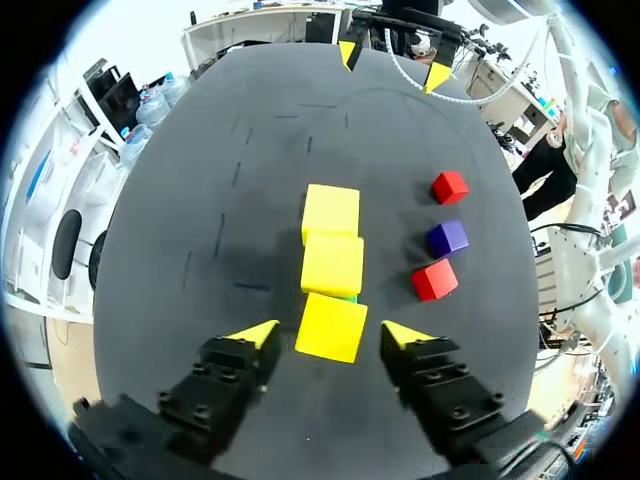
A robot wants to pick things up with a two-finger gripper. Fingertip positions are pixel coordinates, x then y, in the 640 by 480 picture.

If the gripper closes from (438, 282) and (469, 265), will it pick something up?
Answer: No

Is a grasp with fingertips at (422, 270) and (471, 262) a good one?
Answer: No

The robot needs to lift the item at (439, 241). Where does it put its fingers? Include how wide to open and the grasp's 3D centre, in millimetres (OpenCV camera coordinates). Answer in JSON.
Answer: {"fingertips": [[430, 219], [455, 264]], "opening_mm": 58, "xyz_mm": [126, -3, 209]}

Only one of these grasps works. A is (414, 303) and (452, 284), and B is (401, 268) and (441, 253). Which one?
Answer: A

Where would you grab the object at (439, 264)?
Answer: [[417, 259], [439, 305]]

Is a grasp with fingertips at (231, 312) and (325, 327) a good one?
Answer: No

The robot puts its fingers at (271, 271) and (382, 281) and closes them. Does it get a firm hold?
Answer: Yes

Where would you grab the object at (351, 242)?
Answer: [[286, 274], [367, 278]]

